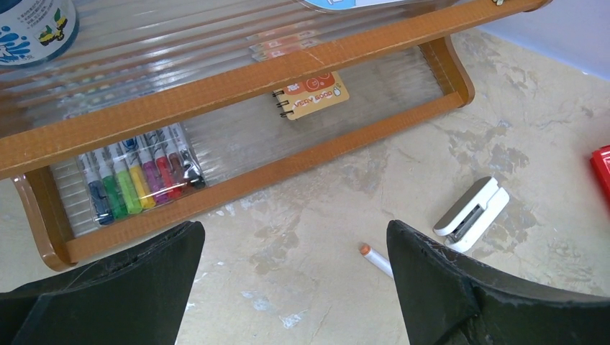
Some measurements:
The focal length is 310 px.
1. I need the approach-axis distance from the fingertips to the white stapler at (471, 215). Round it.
about 0.13 metres
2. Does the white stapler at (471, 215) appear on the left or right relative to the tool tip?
right
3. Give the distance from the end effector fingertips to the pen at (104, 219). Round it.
about 0.22 metres
